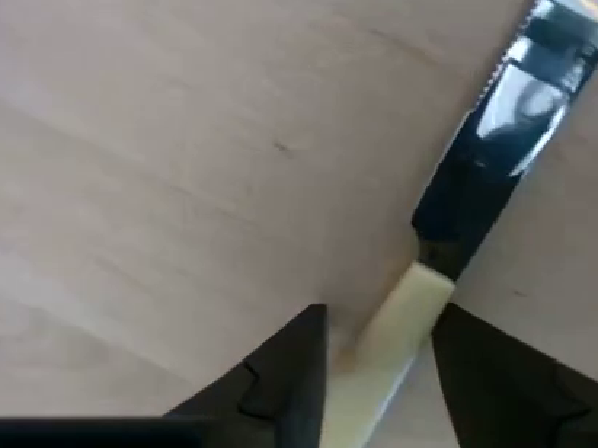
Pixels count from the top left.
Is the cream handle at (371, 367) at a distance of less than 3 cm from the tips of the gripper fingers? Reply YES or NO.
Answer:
YES.
